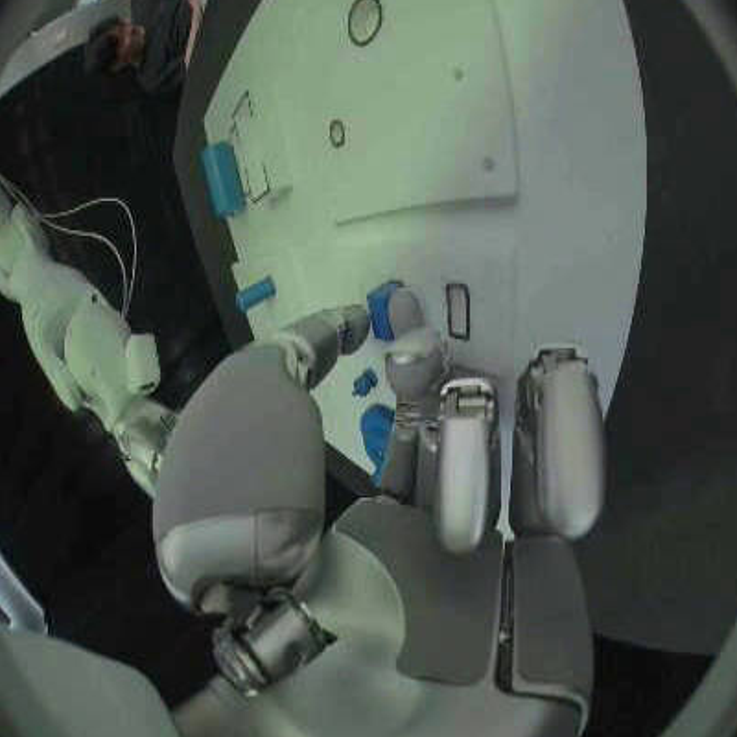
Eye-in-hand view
how much further back is the small blue peg seen at (384, 301) compared to pixel (421, 205)
Tell me briefly. -> Approximately 2.1 centimeters.
Figure out whether pixel (327, 297) or pixel (505, 159) is nearer the camera. Answer in a sentence. -> Pixel (505, 159) is closer to the camera.
What distance separates pixel (413, 245) from the camera? Tell me briefly. -> Depth: 12.0 centimeters.
Pixel (397, 80) or pixel (345, 249), farther from camera? Tell me briefly. -> Pixel (345, 249), by depth.
I'd like the distance from the camera to pixel (297, 268). Tell me briefly. -> 20.0 centimeters.
What distance separates pixel (397, 80) from the small blue peg seen at (384, 301)? Tell me briefly. -> Roughly 8.7 centimeters.
